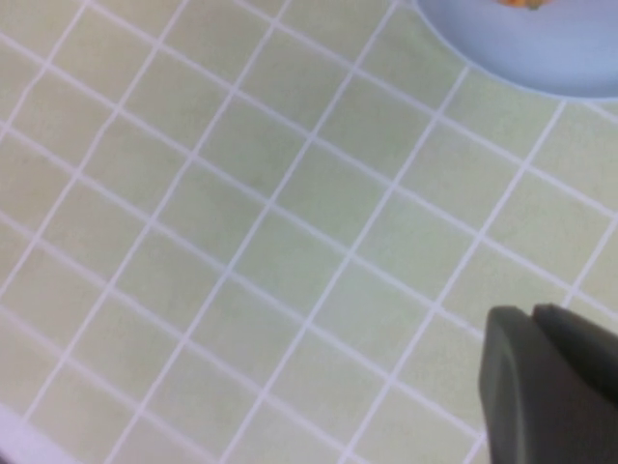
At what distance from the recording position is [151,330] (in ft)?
0.990

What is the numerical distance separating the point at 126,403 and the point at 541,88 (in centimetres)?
25.7

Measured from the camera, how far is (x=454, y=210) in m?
0.283

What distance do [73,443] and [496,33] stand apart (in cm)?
29.3

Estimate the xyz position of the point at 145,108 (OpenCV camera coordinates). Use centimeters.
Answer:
(-8.5, -7.2, 31.1)

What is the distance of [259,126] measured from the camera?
30.1 cm

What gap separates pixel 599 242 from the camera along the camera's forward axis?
27.2cm

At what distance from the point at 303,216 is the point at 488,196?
0.294 ft

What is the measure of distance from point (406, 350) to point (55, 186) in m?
0.203

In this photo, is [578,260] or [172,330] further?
[172,330]

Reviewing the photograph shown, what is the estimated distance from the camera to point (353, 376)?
284mm

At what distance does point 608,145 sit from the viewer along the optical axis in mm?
274

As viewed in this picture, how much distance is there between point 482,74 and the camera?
0.285 metres

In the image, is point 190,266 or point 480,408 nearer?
point 480,408

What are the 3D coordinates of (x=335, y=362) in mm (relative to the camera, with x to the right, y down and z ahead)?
(14, 58, 286)

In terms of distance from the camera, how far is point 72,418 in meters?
0.305
